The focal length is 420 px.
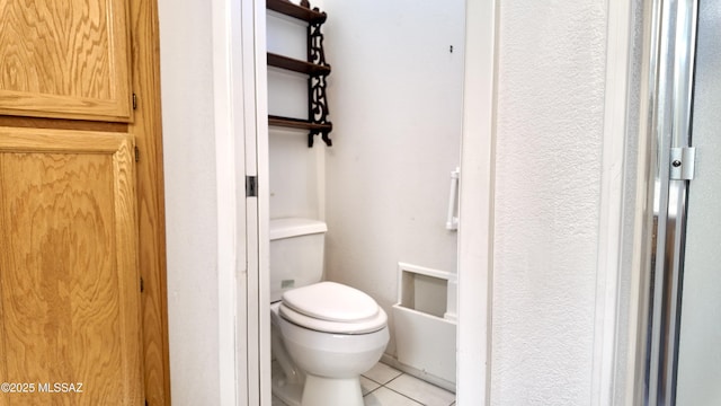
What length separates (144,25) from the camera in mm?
1302

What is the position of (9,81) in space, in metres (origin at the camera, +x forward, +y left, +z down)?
(1.12, 0.94, -0.32)

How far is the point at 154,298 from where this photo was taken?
1.36 metres

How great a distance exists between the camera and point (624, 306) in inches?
21.6

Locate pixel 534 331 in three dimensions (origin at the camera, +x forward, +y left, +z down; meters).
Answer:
(0.61, -0.25, 0.19)

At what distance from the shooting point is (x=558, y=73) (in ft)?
1.88

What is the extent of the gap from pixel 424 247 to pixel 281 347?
2.57 ft

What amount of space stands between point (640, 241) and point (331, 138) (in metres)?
1.80

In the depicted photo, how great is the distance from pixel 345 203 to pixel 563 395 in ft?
5.49

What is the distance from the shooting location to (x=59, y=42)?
1.18 m

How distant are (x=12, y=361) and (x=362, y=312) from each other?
1.04m

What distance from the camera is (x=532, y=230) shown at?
603 mm

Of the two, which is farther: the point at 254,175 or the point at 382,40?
the point at 382,40

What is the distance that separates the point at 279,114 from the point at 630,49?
1.72m

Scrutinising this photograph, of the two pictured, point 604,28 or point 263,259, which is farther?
point 263,259

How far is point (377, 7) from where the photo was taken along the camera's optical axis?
197 cm

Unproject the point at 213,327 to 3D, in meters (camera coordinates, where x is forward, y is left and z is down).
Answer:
(1.16, 0.41, 0.34)

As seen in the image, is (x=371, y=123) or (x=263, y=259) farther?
(x=371, y=123)

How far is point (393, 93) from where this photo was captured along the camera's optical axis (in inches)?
76.7

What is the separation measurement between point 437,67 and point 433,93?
0.11 m

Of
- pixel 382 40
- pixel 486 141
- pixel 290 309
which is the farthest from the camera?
pixel 382 40

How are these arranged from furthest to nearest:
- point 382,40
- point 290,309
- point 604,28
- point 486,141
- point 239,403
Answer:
point 382,40 > point 290,309 > point 239,403 > point 486,141 > point 604,28

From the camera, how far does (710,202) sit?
0.56 meters
